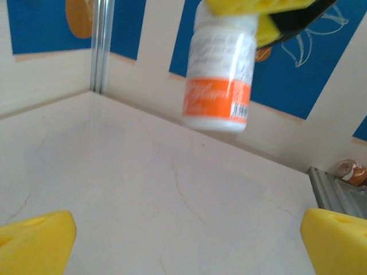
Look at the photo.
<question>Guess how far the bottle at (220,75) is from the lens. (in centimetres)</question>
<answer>13.4 centimetres</answer>
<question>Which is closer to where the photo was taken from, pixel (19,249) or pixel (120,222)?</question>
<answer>Pixel (19,249)</answer>
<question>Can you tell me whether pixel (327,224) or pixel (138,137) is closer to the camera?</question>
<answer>Pixel (327,224)</answer>
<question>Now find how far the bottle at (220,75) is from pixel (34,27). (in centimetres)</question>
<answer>55.0 centimetres</answer>
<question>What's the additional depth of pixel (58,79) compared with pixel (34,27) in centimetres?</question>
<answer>11.7 centimetres</answer>
